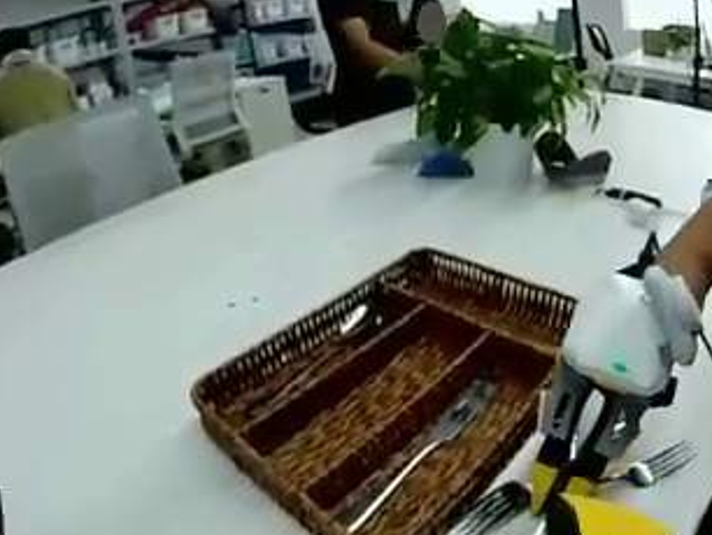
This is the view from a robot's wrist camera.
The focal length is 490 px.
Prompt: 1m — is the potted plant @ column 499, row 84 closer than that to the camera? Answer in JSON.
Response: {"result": true}

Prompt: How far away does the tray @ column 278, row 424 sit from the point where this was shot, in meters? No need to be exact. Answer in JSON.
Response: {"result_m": 0.43}

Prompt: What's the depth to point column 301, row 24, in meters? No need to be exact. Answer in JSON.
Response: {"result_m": 5.54}

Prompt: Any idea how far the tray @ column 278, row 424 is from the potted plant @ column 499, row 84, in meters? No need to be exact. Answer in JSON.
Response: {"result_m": 0.67}

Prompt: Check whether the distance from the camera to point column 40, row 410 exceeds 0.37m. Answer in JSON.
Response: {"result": true}

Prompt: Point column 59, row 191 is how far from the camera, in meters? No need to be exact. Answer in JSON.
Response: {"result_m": 1.09}

